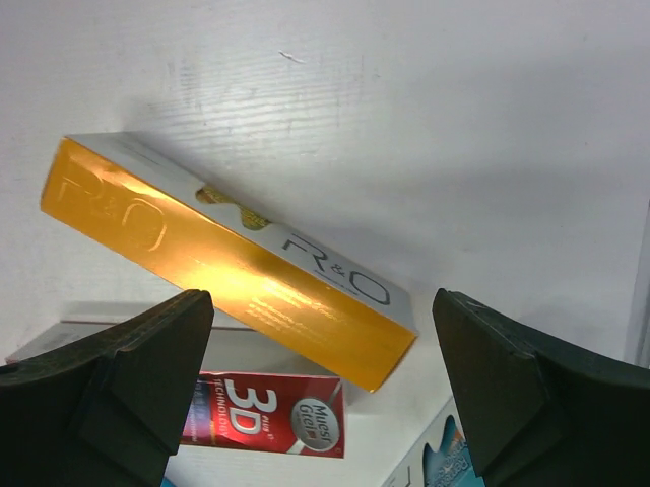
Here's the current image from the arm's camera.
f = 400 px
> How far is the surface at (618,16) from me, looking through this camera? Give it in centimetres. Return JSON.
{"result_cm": 17.7}
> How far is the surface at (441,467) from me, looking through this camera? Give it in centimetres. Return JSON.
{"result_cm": 22.7}
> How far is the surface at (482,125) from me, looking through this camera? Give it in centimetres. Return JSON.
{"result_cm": 19.7}
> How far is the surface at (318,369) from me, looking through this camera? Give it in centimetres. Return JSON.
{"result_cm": 21.0}
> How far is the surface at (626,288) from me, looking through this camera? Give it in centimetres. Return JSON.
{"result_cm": 21.4}
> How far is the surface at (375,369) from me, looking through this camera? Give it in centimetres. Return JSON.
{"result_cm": 19.2}
